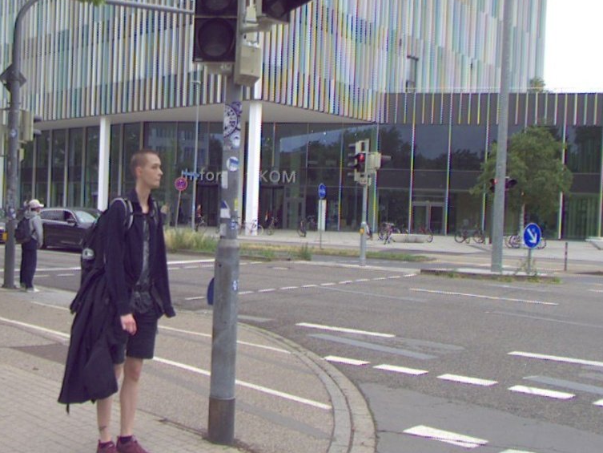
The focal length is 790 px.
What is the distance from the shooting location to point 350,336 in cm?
1043

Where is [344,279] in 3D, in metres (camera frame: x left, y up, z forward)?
(-0.92, -1.16, 18.80)

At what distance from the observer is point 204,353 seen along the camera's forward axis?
830 cm

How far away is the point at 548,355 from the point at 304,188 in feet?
170

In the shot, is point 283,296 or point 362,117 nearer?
point 283,296

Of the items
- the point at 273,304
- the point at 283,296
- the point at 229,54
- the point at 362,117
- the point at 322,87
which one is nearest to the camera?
the point at 229,54

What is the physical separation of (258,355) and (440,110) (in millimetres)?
54104

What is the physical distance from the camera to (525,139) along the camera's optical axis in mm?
40905

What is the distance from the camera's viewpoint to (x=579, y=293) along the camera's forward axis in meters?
16.9

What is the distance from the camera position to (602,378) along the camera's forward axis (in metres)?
8.30

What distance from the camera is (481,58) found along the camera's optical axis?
7355cm

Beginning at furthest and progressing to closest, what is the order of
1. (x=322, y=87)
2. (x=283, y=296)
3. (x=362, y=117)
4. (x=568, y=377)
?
(x=362, y=117)
(x=322, y=87)
(x=283, y=296)
(x=568, y=377)

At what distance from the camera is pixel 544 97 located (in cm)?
6067

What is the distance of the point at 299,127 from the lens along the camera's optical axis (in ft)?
214

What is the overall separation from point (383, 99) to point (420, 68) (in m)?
6.09

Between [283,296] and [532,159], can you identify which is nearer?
[283,296]

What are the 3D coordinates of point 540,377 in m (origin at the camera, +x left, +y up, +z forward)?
(-2.20, -1.38, 8.23)

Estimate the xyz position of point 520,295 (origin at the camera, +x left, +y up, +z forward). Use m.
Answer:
(-3.99, -1.25, 16.24)

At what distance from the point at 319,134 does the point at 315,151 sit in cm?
134

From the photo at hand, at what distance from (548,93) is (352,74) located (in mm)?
13737

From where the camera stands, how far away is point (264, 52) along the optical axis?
510 centimetres

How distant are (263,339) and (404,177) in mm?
51963
